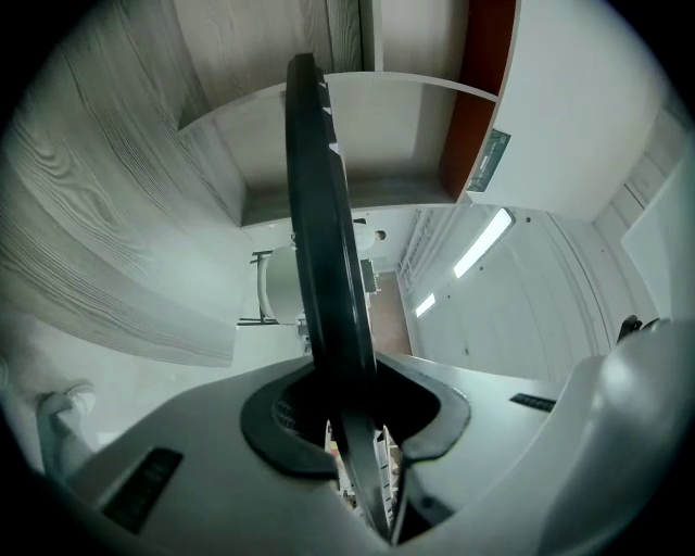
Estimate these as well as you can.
nearer item, the point at x=283, y=302 vs the point at x=247, y=294: the point at x=283, y=302
the point at x=359, y=234 depth (from camera): 2.32 meters
shallower of the point at x=358, y=232 and the point at x=287, y=249: the point at x=287, y=249
distance between the point at x=359, y=234 and the point at x=287, y=249: 1.60 meters
true distance the point at x=358, y=232 to the point at x=247, y=294: 1.66 meters
